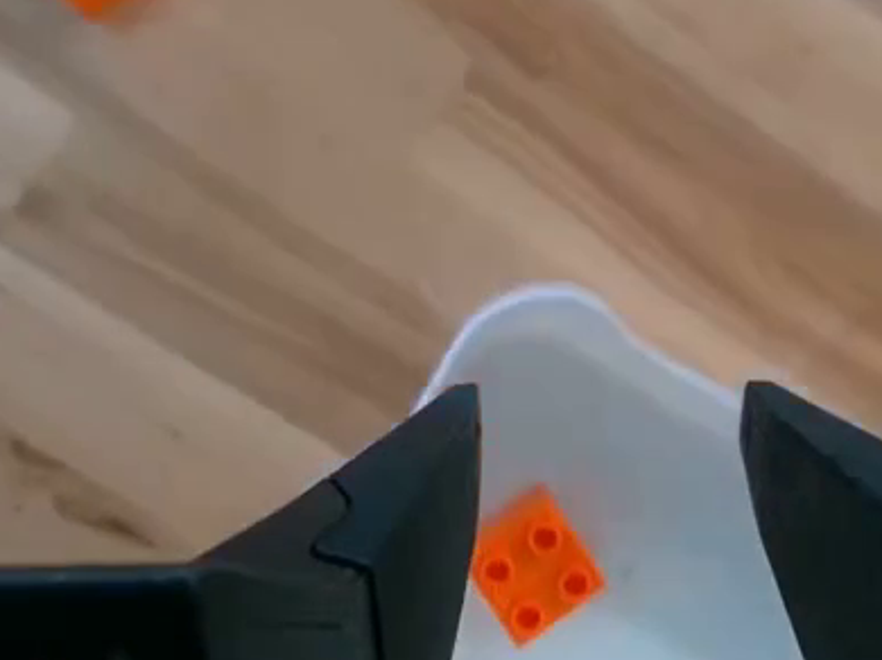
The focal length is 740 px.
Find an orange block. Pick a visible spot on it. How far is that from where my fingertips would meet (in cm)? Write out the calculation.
Where the fingertips would meet: at (620, 416), depth ≈ 10.9 cm
Orange block: at (537, 561), depth ≈ 20.8 cm
Forward = object depth - fingertip depth = 20.8 - 10.9 = 9.9 cm
Right of the fingertips ≈ -1.4 cm
Down from the fingertips ≈ 5.8 cm
Total distance = √(forward² + right² + down²) = √(9.9² + (-1.4)² + 5.8²) = 11.6 cm
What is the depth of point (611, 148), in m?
0.242
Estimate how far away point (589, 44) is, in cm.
24.2
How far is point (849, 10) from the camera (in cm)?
25.7
